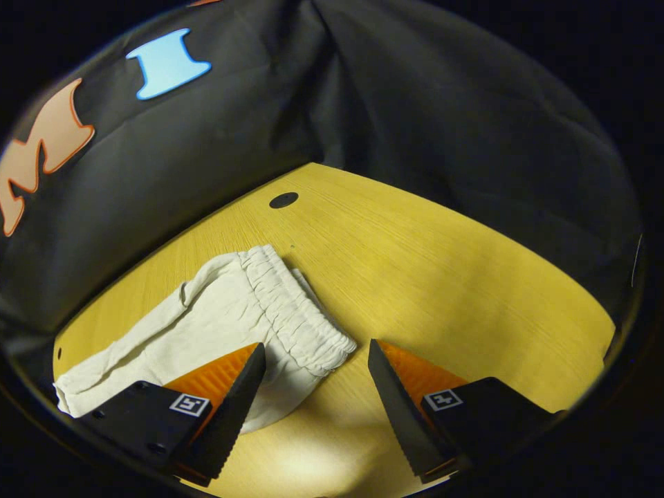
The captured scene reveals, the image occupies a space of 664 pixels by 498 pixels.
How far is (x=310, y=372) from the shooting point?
0.13 metres

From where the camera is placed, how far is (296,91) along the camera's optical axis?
0.42 meters

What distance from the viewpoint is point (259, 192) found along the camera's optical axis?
1.514 ft

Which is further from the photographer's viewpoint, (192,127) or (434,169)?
(434,169)

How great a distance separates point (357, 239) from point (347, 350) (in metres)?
0.15

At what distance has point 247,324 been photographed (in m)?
0.16

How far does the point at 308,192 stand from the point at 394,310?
292 mm

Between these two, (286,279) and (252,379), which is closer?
(252,379)

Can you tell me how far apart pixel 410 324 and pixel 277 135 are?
0.52m

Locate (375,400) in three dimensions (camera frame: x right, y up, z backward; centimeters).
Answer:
(3.2, -11.4, -11.4)

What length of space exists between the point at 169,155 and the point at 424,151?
0.65 m

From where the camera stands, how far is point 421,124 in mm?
494

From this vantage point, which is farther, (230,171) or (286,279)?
(230,171)

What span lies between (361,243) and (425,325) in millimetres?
123

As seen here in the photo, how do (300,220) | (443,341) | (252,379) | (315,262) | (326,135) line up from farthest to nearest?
(326,135) → (300,220) → (315,262) → (443,341) → (252,379)

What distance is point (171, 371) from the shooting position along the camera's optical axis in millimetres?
130

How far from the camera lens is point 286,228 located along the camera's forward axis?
11.95 inches

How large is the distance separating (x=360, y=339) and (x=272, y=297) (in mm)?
79

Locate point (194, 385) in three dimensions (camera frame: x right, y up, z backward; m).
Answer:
(-0.063, -0.073, -0.069)

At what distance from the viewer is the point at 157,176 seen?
33.2 centimetres

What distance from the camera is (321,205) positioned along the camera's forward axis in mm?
334

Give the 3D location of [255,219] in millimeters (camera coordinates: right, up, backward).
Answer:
(-128, 57, -354)

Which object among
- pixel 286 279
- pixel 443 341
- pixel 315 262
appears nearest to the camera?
pixel 443 341
